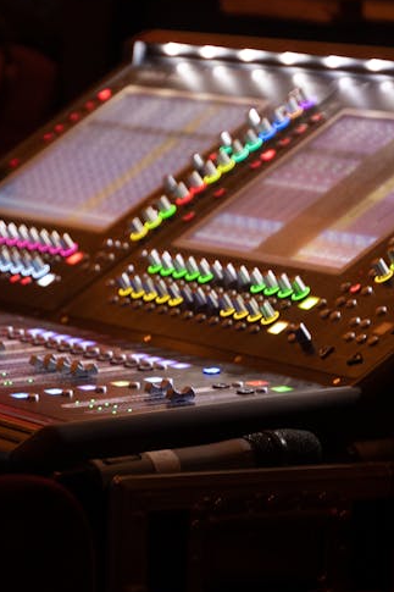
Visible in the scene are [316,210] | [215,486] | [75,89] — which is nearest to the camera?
[215,486]

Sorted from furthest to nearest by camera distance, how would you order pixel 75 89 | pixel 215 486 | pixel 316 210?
pixel 75 89, pixel 316 210, pixel 215 486

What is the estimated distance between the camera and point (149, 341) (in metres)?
2.71

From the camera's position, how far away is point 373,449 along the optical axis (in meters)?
2.22

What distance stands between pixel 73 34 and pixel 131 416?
4.22ft

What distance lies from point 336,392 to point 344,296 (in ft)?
0.75

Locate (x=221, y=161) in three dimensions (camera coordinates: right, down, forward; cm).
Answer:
(4, -20, 298)

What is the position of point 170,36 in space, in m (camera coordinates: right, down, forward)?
(-0.04, -0.42, 3.26)

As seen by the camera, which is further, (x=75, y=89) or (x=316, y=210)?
(x=75, y=89)

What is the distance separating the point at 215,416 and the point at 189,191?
27.5 inches

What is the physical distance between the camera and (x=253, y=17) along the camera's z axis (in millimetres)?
3166

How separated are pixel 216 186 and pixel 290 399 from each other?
67 cm

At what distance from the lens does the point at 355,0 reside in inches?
113

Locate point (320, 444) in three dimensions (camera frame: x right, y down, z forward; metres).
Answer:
(0.14, 0.17, 2.32)

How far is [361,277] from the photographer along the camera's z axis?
8.36ft

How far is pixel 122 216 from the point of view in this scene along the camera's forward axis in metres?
3.00

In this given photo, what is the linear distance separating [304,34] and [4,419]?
3.17ft

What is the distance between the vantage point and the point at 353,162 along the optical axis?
9.21 ft

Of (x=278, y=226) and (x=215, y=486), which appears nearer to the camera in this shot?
(x=215, y=486)

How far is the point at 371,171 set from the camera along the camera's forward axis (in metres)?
2.76

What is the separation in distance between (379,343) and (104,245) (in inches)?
27.1

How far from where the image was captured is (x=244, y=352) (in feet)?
8.44
